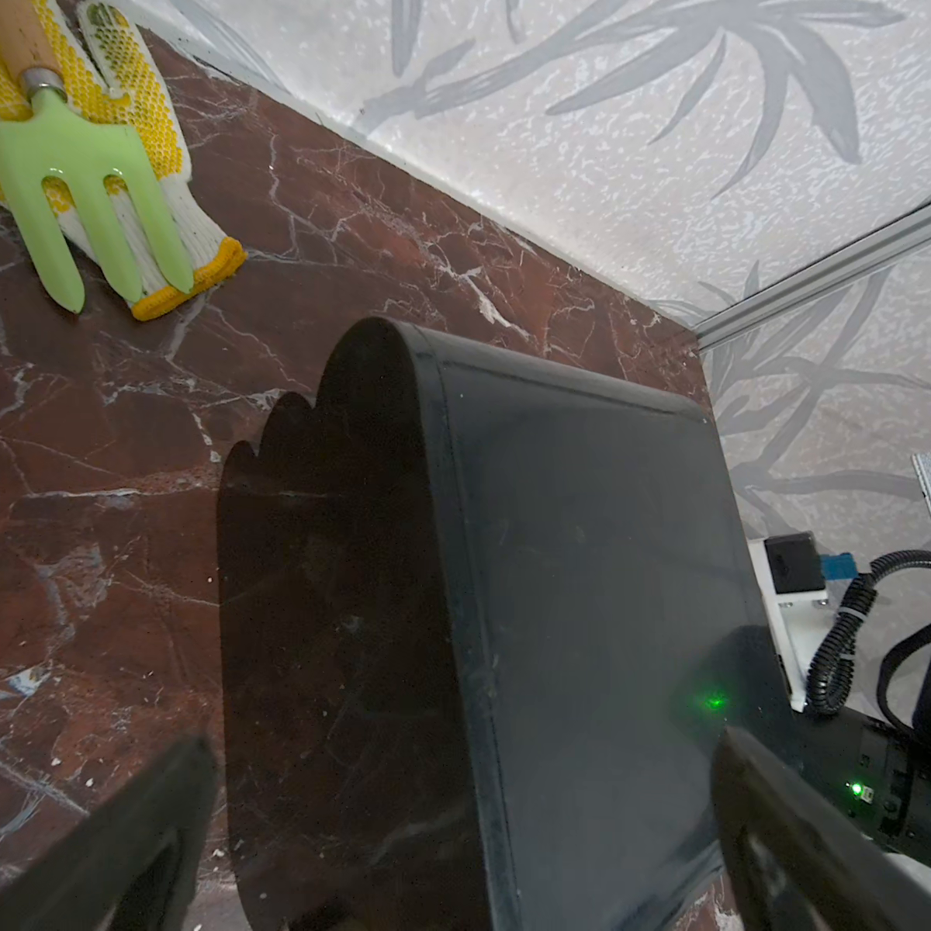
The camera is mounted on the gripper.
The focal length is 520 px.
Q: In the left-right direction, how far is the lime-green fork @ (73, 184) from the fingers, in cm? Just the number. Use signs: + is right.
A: -19.5
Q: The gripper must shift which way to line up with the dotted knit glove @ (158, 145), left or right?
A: left
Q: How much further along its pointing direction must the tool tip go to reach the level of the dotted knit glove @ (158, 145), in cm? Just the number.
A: 28.9
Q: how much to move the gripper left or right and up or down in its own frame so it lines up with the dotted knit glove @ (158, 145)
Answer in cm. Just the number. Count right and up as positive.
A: (-17.6, 10.6)
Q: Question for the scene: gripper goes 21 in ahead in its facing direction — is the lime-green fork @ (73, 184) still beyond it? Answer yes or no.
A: no
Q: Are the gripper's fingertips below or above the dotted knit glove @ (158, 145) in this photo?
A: below
